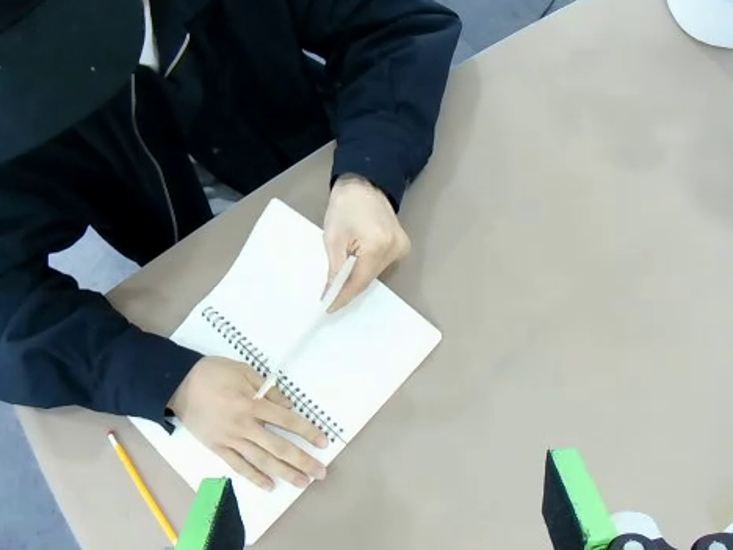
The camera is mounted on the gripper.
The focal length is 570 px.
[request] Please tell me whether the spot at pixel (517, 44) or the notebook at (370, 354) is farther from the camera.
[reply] spot at pixel (517, 44)
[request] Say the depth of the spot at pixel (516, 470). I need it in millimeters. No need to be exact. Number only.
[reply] 510
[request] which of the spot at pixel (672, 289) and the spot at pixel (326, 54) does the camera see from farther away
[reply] spot at pixel (326, 54)
